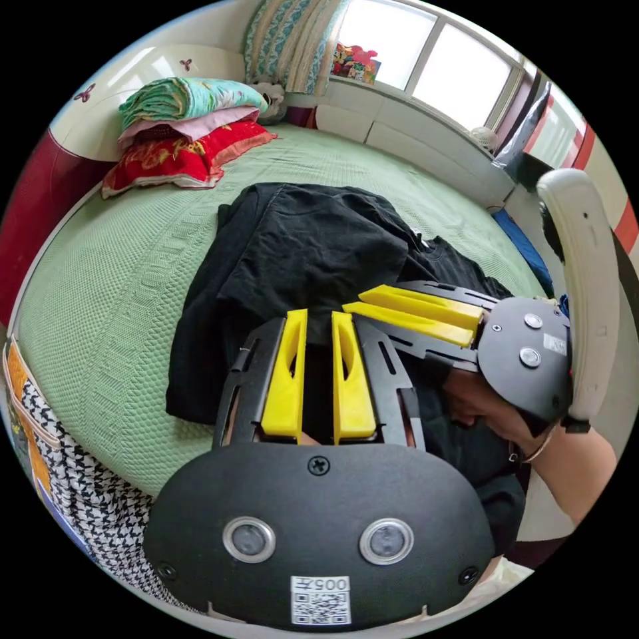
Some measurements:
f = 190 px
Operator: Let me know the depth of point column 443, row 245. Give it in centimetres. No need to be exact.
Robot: 40
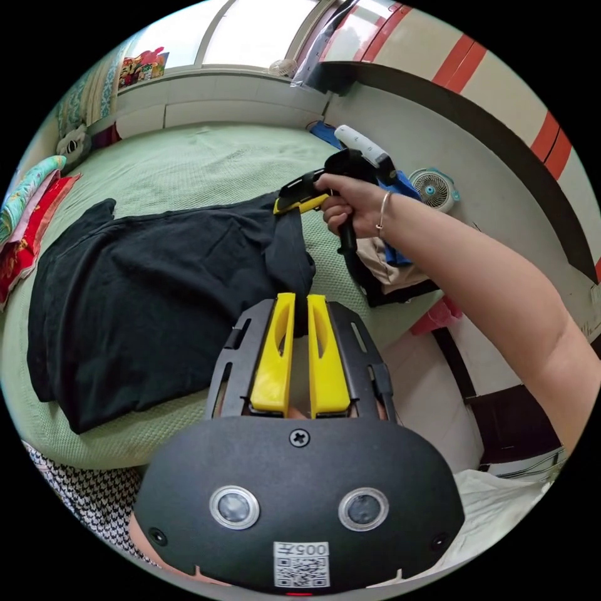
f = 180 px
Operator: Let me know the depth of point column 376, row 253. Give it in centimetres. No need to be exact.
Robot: 34
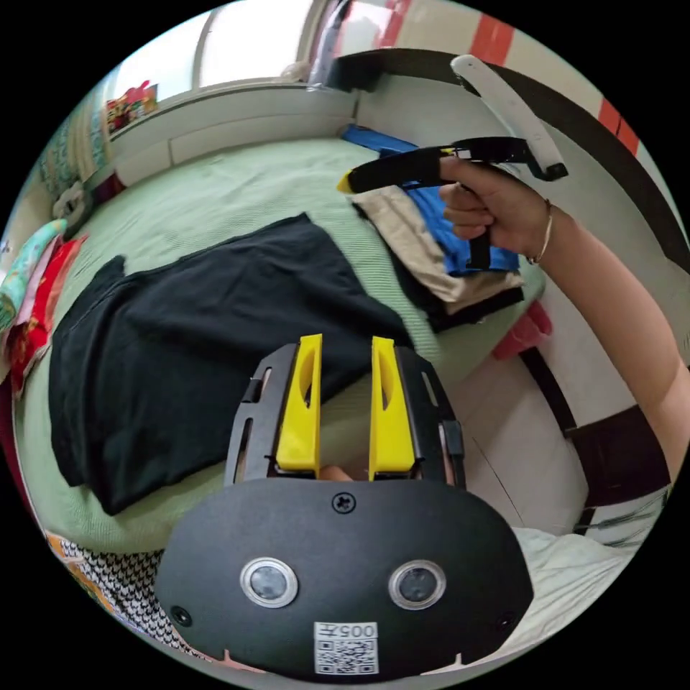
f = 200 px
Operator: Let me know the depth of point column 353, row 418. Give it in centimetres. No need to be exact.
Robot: 26
